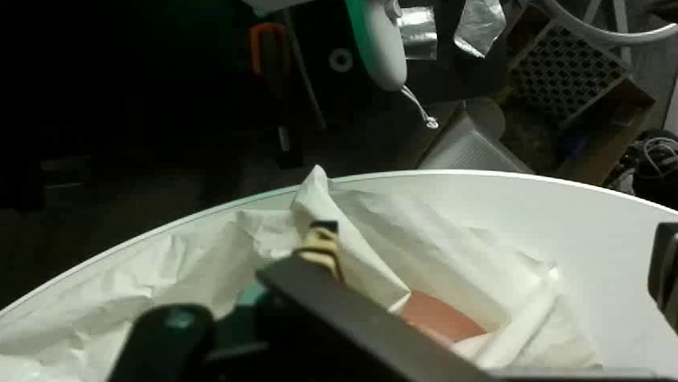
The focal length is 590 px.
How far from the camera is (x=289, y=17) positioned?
43.2 cm

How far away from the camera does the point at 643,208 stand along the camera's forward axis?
1.188 ft

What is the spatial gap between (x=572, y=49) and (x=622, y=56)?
0.611ft

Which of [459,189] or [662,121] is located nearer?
[459,189]

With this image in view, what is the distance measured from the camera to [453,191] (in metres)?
0.36

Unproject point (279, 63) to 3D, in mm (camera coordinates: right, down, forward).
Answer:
(-44, -95, 436)

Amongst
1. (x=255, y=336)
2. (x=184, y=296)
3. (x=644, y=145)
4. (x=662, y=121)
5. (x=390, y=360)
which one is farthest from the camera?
(x=662, y=121)

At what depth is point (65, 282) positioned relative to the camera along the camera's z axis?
0.35m

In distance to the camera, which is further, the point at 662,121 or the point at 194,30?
the point at 662,121

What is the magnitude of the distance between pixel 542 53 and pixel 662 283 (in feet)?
3.42

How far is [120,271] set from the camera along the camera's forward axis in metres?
0.35

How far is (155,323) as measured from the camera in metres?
0.11

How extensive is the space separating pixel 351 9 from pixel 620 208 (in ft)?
0.70

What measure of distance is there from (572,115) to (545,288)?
2.915ft

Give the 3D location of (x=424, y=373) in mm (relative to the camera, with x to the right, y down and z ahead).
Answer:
(12, 26, 85)

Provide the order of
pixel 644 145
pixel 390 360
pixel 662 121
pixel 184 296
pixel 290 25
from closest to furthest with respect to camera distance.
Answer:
pixel 390 360 → pixel 184 296 → pixel 290 25 → pixel 644 145 → pixel 662 121

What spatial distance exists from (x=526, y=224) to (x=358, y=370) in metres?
0.30

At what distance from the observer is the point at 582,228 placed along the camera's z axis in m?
0.36

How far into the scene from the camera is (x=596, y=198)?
0.36 m

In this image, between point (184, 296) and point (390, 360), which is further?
point (184, 296)

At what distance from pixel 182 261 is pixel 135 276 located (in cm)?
2.8

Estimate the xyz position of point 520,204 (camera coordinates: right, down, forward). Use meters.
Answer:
(0.114, 0.008, 0.360)

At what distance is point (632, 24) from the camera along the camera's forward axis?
4.150ft
